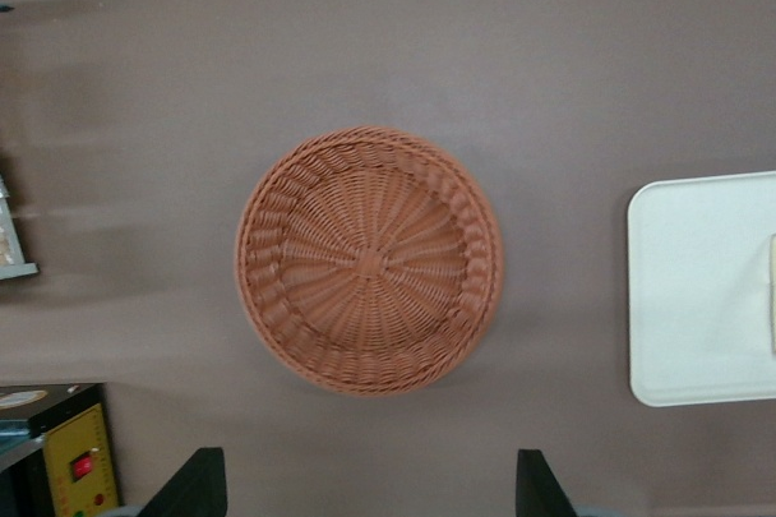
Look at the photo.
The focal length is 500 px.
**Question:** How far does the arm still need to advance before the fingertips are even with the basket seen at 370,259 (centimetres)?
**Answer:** 43cm.

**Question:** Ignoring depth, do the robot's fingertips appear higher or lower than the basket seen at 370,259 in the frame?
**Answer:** Lower.

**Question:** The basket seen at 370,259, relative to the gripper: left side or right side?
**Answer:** Left.

